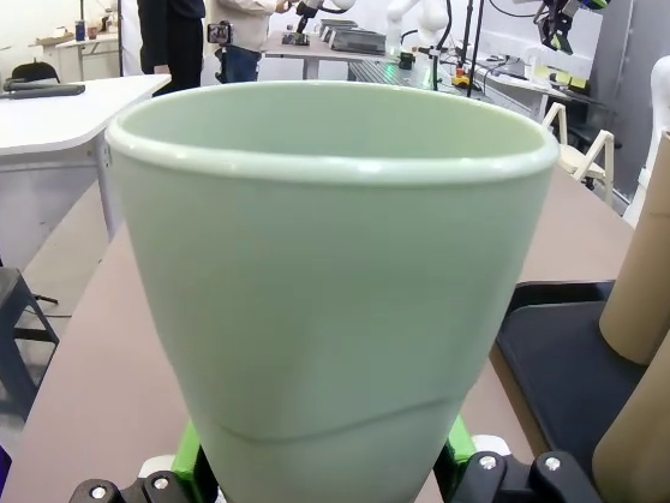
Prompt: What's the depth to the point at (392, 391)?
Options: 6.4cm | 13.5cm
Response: 6.4cm

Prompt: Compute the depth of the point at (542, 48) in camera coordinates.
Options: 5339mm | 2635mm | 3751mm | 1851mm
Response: 1851mm

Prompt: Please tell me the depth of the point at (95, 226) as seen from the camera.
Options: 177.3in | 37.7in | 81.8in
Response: 81.8in

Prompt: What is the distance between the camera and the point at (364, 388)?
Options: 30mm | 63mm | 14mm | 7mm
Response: 63mm

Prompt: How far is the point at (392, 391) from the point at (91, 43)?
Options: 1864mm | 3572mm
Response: 3572mm

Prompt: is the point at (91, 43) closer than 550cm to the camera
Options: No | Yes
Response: Yes

